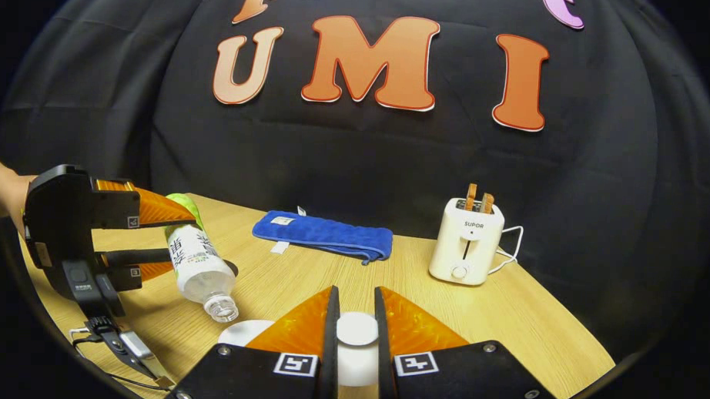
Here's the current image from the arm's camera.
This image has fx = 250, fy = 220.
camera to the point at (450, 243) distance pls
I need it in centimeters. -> 39.3 cm
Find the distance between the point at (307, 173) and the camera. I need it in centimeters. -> 62.9 cm
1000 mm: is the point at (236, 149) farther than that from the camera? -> no
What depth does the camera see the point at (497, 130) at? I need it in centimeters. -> 46.2 cm
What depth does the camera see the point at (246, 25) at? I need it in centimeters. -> 57.7 cm
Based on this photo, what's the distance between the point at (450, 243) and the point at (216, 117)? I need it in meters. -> 0.763 m
